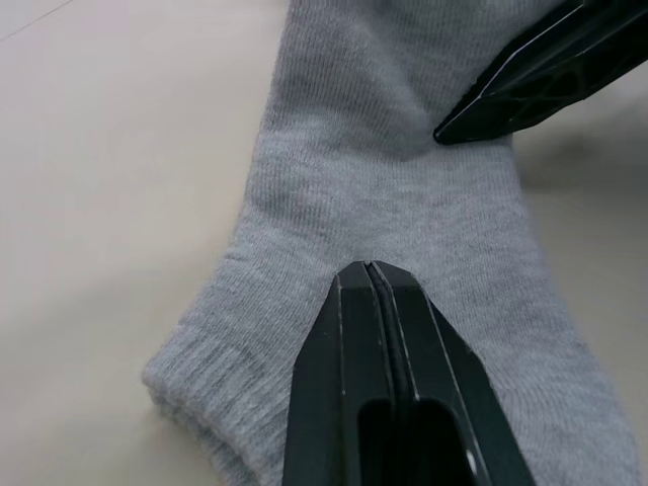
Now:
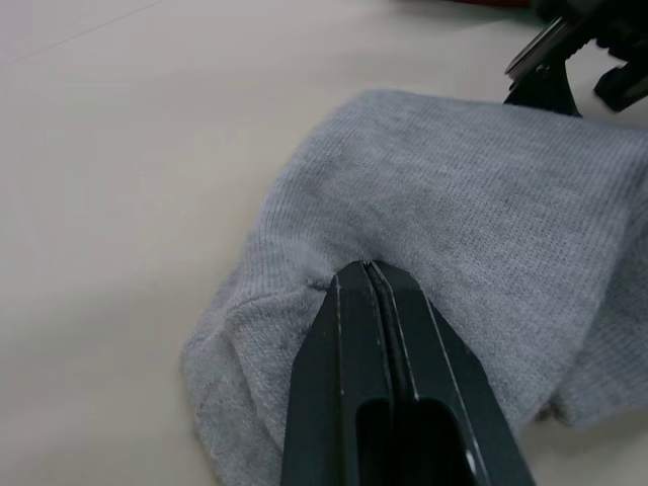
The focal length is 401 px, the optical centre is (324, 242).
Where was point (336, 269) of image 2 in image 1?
moved
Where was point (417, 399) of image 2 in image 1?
on the gripper
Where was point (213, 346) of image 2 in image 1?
moved
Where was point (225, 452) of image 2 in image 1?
moved
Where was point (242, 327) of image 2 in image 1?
moved
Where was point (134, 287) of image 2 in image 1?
out of view
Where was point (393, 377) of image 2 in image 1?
on the gripper
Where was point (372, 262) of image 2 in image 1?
on the gripper
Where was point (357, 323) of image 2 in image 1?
on the gripper
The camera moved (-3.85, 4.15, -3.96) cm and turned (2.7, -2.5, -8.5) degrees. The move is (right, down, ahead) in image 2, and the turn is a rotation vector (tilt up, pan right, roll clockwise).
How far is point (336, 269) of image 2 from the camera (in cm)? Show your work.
Same point in image 1: it moved, so can't triangulate
Estimated depth ≈ 9.6 cm
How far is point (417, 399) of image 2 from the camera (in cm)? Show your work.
Same point in image 1: it moves with the camera, so can't triangulate
Estimated depth ≈ 5.7 cm
